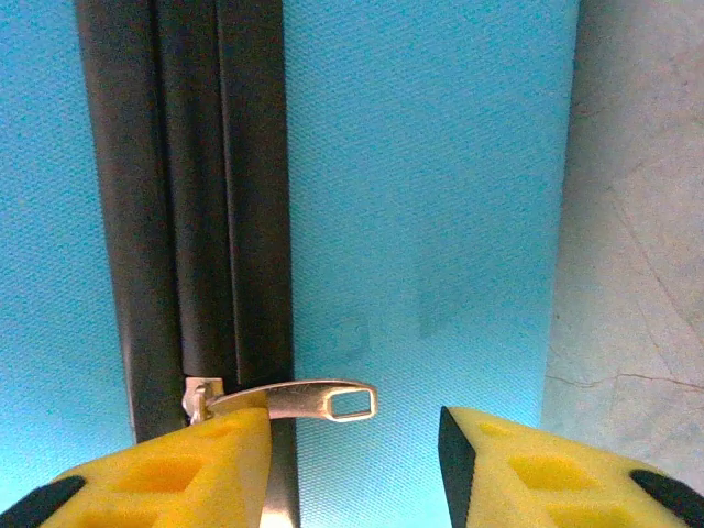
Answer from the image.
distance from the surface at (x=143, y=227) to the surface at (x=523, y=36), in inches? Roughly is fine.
4
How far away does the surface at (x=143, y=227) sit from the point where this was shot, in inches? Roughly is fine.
3
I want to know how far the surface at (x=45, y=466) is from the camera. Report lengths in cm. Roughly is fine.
10
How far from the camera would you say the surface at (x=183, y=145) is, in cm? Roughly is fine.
8
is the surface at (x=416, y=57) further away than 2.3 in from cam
yes
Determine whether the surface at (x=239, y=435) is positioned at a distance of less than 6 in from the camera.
yes
